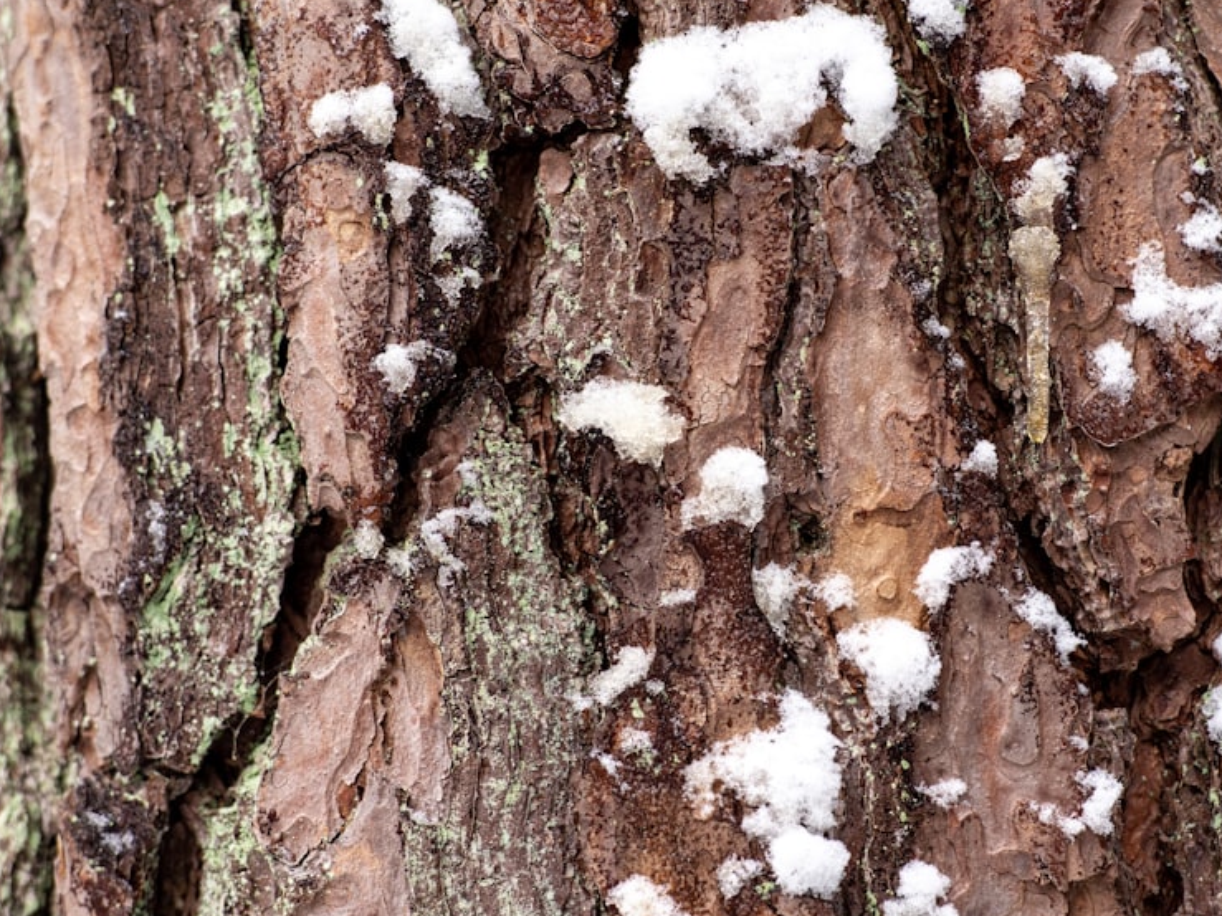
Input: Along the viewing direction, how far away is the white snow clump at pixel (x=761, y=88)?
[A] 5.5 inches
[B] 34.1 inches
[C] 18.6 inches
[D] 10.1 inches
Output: D
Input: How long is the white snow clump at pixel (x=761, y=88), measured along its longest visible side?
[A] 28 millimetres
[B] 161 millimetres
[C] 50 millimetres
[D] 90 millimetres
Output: C
